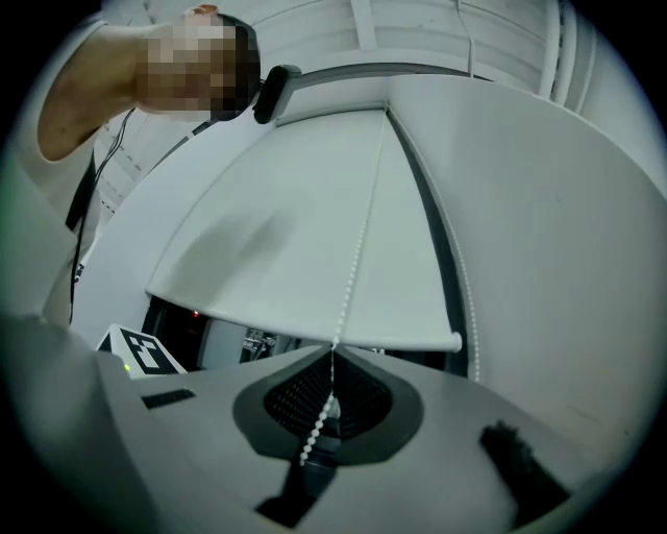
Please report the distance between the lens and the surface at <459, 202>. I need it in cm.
19.2 cm
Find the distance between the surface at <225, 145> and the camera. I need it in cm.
52.5 cm
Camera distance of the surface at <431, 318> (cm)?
16.2 cm
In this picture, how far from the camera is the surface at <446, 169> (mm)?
215 mm
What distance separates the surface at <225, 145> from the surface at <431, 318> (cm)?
94.9 cm
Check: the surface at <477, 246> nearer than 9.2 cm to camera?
no
